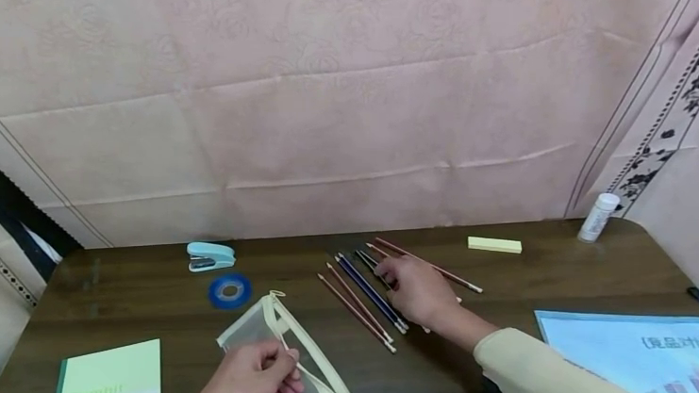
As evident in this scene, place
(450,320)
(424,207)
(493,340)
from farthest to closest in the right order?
(424,207)
(450,320)
(493,340)

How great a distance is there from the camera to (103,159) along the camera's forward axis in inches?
22.99

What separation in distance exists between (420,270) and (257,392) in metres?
0.281

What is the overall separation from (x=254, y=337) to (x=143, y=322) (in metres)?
0.193

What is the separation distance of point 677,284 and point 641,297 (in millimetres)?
63

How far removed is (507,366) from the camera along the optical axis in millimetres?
495

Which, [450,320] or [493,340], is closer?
[493,340]

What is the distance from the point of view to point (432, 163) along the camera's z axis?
68.4cm

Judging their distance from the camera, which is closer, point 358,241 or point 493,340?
point 493,340

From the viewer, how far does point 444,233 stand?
80.3 centimetres

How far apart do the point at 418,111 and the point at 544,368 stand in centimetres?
34.8

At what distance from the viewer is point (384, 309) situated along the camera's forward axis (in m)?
0.670

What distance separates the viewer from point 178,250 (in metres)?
0.772

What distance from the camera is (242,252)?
2.502 ft

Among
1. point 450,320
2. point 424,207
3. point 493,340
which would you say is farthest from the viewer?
point 424,207

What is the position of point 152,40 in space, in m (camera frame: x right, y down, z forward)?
(-0.216, -0.190, 0.469)

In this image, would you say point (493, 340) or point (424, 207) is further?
point (424, 207)

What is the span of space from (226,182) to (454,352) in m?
0.412

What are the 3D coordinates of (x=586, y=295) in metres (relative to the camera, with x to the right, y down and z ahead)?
(0.333, 0.159, 0.710)

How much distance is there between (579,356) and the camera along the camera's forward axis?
618 millimetres

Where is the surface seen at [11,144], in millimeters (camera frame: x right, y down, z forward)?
(-454, -80, 538)

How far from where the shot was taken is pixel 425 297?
1.930ft

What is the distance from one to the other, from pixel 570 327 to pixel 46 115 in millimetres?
754
